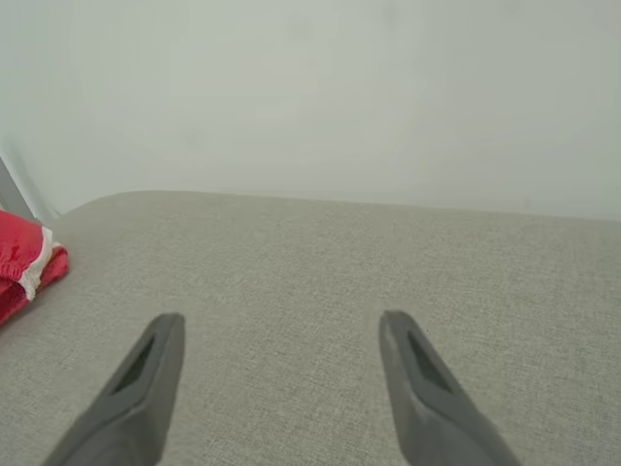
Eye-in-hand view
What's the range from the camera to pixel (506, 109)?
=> about 504 millimeters
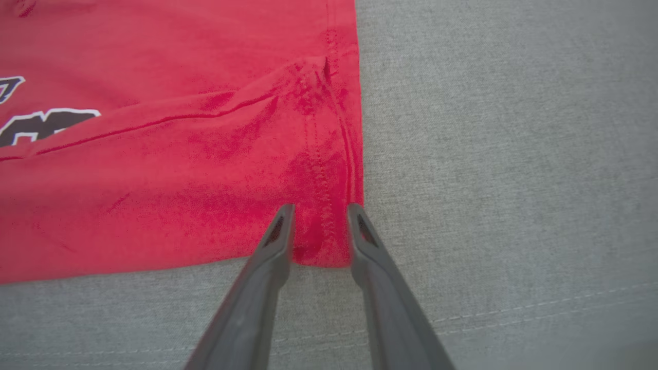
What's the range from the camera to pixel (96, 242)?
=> about 117 millimeters
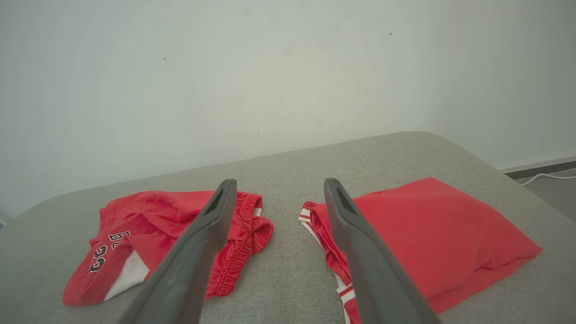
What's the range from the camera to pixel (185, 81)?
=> about 570 millimeters
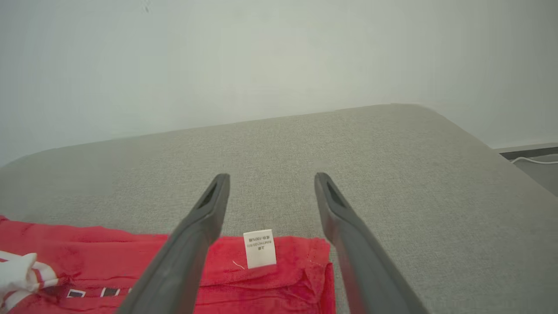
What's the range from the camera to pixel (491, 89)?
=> about 598 millimeters
